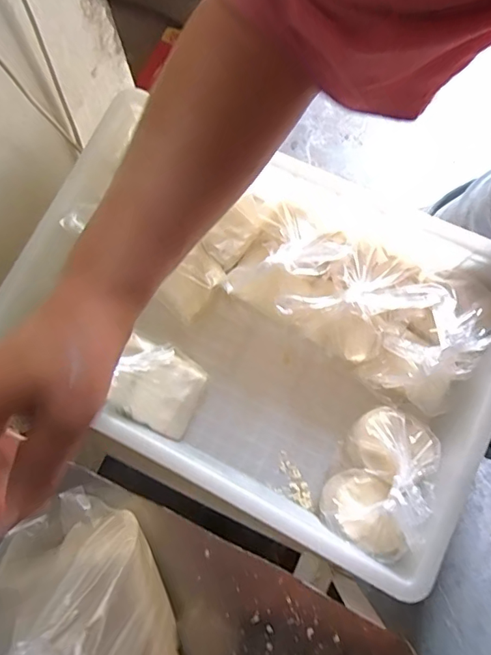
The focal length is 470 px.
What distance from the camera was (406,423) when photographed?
582 millimetres

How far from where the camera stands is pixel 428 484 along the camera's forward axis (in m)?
0.55

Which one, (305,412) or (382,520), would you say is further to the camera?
(305,412)

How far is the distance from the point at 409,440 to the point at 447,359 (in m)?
0.10

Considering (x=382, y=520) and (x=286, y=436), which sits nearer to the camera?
(x=382, y=520)

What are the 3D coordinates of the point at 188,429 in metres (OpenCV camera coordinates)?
(-0.078, 0.139, 0.645)

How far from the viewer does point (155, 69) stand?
1.17m

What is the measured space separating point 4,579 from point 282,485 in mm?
407

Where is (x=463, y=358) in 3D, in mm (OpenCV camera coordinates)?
(252, 35, 560)

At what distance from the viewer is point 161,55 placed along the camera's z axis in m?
1.18

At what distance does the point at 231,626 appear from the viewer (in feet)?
1.16

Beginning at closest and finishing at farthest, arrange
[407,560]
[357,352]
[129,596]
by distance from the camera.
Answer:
[129,596], [407,560], [357,352]

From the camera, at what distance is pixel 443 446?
571mm

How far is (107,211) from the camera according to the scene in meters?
0.24

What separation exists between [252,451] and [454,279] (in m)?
0.34

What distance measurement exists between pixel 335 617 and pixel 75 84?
675 mm

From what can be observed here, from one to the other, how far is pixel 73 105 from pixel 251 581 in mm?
621

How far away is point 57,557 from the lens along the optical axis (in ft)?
1.01

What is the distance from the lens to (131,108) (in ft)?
2.05

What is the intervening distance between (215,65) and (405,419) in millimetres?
469

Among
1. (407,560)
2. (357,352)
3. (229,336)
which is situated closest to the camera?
(407,560)

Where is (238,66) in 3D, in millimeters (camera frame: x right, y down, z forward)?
(-4, -136, 241)

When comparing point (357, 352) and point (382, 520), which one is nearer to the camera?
point (382, 520)
